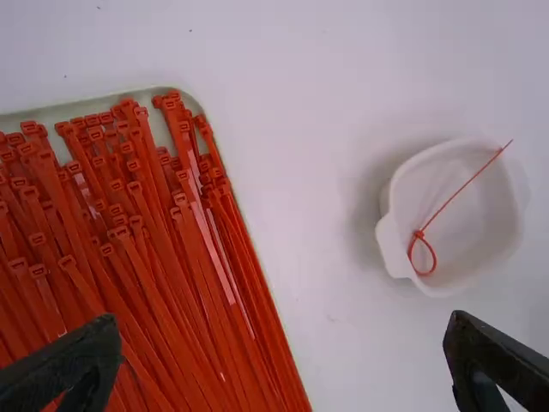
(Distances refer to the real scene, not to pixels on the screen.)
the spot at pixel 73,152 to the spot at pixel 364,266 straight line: 27.4 cm
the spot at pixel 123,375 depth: 23.6 cm
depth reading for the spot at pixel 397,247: 30.8 cm
